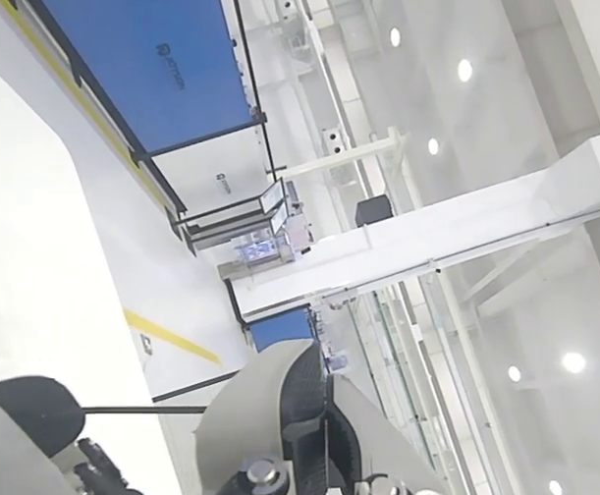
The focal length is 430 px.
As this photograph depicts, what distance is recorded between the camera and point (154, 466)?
1.588 feet

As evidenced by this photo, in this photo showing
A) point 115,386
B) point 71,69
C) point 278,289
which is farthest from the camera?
point 278,289

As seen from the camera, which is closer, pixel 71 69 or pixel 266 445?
pixel 266 445

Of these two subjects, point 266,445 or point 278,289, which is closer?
point 266,445

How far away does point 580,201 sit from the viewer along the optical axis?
2.70 meters

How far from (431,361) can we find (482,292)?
0.87 meters

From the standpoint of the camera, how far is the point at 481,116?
3864mm

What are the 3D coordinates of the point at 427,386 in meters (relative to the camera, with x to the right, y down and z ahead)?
(1.353, 1.490, 4.315)

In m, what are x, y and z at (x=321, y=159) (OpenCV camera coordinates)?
(0.218, -0.736, 4.400)

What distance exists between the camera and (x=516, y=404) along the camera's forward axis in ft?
12.74

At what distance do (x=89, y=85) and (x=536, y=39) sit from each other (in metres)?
3.02

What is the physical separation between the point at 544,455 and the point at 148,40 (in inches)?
167.17

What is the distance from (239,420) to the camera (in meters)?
0.10

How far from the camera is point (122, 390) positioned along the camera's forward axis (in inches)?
20.06

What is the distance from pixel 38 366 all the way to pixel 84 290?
5.97 inches

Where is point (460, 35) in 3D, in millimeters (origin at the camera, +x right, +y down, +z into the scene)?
(1314, -1613, 4020)

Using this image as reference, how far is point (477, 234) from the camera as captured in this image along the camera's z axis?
9.675ft

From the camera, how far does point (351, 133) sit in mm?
4861

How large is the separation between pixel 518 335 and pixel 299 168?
2522mm

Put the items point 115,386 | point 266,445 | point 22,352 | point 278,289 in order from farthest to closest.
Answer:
point 278,289
point 115,386
point 22,352
point 266,445

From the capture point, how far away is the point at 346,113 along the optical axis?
4.99 metres

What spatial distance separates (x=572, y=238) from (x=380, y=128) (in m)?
2.24

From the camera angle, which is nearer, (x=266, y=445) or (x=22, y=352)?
(x=266, y=445)
